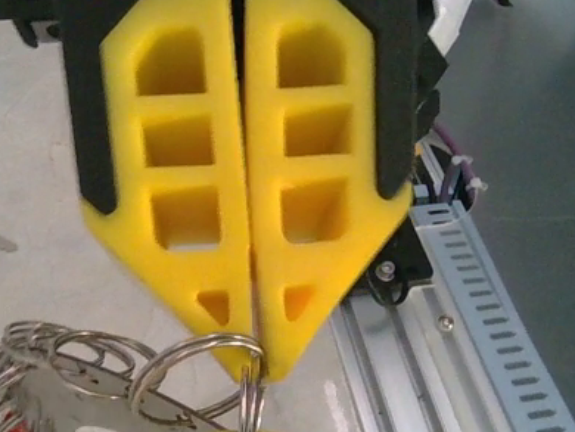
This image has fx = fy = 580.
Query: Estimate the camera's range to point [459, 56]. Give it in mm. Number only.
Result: 593
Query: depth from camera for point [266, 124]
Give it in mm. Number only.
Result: 89
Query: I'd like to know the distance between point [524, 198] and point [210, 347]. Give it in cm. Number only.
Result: 43.7
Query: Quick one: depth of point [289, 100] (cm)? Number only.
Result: 8.8
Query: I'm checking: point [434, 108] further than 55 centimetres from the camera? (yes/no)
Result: no
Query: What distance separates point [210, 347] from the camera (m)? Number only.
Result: 0.088
